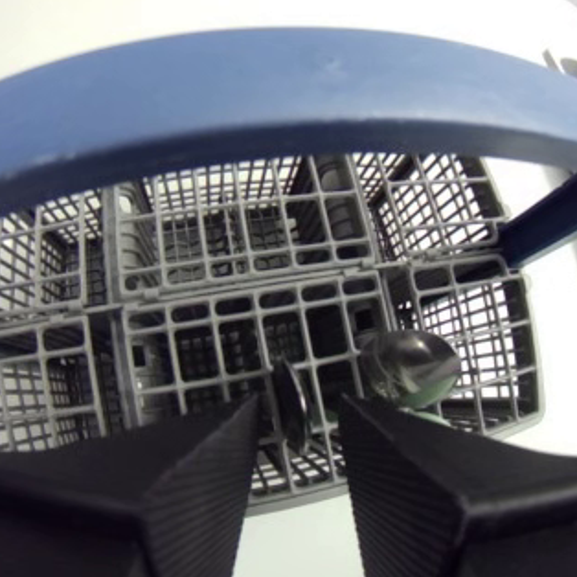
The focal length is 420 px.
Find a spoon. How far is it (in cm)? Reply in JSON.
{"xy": [408, 368], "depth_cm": 12.2}
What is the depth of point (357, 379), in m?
0.137
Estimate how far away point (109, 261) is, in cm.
13.0
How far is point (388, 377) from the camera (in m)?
0.127
